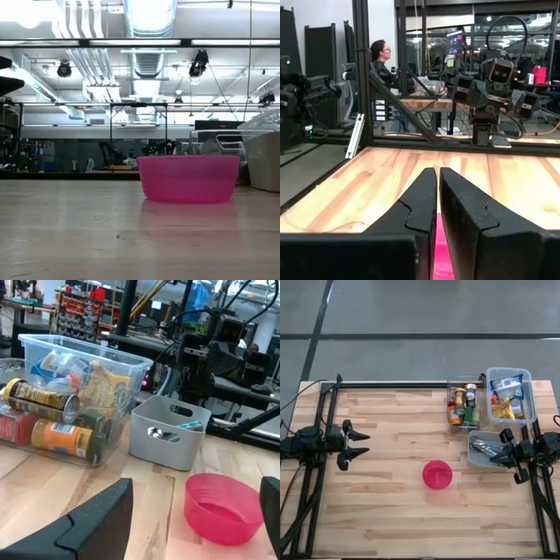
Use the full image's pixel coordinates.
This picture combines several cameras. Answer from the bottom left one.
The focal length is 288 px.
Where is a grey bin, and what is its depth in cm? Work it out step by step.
Pixel: (168, 432)
Edges: (130, 420), (201, 442)
Apparent size = sqrt((201 - 130)^2 + (442 - 420)^2) = 74 px
Physical size ≈ 13.3 cm
Depth = focal length * physical size / apparent size = 288 * 13.3 / 74 = 51.8 cm
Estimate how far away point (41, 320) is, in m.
4.766
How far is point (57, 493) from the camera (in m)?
0.377
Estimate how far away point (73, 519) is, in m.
0.072
